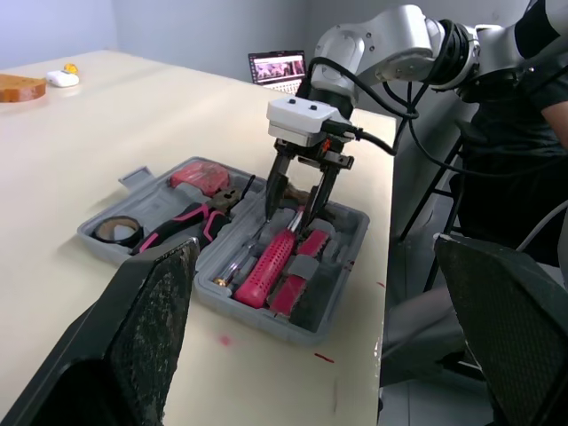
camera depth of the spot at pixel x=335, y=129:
0.284 meters
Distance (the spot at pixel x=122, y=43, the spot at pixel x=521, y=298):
1.101 meters
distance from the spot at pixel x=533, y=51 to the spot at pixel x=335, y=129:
0.222 meters
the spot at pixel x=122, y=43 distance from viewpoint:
0.925 meters
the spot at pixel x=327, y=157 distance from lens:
0.332 meters
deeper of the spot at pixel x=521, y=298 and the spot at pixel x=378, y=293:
the spot at pixel x=378, y=293
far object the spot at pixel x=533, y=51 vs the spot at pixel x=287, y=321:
the spot at pixel x=533, y=51
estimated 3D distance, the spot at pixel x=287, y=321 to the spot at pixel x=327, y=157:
0.157 meters
